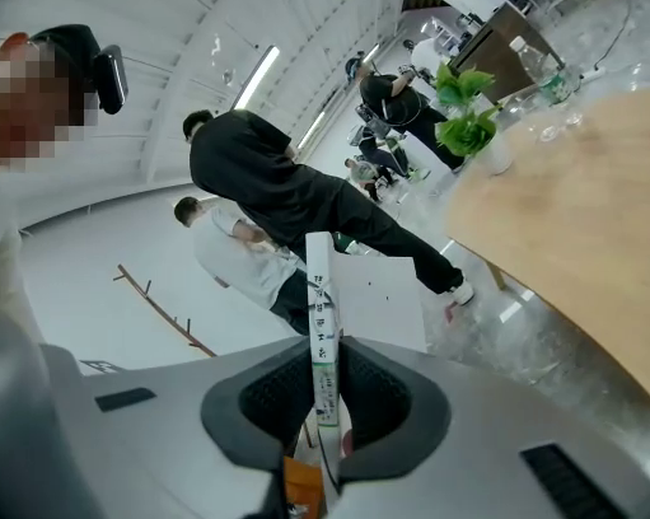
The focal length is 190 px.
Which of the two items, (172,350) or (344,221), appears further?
(172,350)

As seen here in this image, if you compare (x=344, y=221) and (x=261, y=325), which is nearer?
(x=344, y=221)

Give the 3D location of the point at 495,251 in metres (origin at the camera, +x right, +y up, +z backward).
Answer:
(0.343, 0.010, -0.308)

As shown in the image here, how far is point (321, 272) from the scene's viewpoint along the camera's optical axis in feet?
0.314

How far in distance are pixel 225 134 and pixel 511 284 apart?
1.398 metres

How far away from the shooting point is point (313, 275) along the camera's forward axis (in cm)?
9.6

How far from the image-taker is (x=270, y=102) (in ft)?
9.750

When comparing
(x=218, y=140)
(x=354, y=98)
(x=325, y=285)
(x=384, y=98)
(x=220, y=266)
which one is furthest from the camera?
(x=354, y=98)

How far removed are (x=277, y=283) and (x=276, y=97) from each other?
388.8cm

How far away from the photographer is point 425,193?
6.951 ft

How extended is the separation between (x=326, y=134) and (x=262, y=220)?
16.954 ft

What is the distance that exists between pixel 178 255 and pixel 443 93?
2304 millimetres

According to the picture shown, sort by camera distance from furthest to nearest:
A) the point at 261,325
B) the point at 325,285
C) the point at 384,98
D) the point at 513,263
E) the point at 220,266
the point at 261,325, the point at 384,98, the point at 220,266, the point at 513,263, the point at 325,285

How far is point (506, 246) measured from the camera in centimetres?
28.5

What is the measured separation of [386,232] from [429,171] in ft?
7.994

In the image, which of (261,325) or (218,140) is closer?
(218,140)

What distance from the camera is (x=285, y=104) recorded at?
3.396m

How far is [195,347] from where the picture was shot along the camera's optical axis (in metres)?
1.260

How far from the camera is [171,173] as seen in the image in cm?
227.0

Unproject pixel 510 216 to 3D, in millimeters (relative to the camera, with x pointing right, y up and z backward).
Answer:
(394, 83, -301)

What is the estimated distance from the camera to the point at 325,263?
0.315ft

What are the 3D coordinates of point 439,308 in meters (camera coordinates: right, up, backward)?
(0.625, -0.279, -0.952)

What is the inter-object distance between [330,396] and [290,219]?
77.9 centimetres
